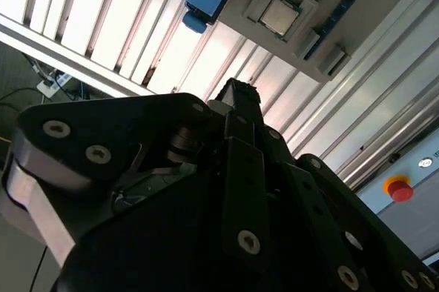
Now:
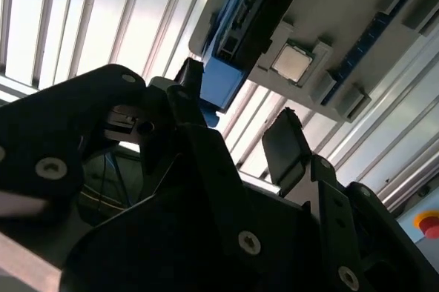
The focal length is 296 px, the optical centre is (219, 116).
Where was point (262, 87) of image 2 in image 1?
[249, 40]
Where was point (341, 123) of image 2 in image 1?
[322, 84]
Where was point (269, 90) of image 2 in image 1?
[256, 44]
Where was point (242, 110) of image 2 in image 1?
[228, 65]
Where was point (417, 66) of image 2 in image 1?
[395, 31]
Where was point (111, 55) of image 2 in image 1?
out of view
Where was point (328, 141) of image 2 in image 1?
[307, 103]
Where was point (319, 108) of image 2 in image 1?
[303, 66]
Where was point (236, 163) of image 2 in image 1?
hidden
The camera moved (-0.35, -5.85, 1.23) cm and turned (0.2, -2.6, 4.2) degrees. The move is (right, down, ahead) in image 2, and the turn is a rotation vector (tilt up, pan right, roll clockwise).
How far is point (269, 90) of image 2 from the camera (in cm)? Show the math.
Same point in image 1: (256, 44)
Lens distortion: small
Without the rotation = (256, 44) rotated by (-0.2, 2.6, -4.2) degrees = (264, 42)
Parallax in y = 42 − 90 = -48 px
Pixels from centre = 42 − 116 = -74 px
Depth = (focal length × move down − pixels from centre × move ahead) ÷ parallax = (296 × (-5.85) − (-74) × 1.23) ÷ (-48) = (-1731.6 − (-91.02)) ÷ (-48) = -1640.58 ÷ (-48) = 34.2 cm
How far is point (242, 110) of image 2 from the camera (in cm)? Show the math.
Same point in image 1: (228, 65)
Lens distortion: small
Without the rotation = (228, 65) rotated by (-0.2, 2.6, -4.2) degrees = (238, 65)
Parallax in y = 65 − 110 = -45 px
Pixels from centre = 65 − 116 = -51 px
Depth = (focal length × move down − pixels from centre × move ahead) ÷ parallax = (296 × (-5.85) − (-51) × 1.23) ÷ (-45) = (-1731.6 − (-62.73)) ÷ (-45) = -1668.87 ÷ (-45) = 37.1 cm
